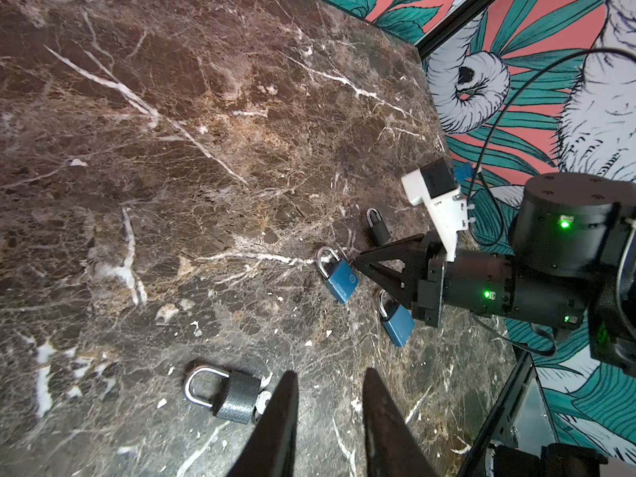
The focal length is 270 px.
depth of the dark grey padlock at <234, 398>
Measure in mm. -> 221mm
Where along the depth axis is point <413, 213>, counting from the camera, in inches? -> 17.9in
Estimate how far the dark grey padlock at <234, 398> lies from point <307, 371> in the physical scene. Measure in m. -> 0.081m
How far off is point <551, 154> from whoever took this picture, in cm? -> 52.4cm
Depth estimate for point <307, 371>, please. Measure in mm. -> 278mm
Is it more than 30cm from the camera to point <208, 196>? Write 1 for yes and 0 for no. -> 0
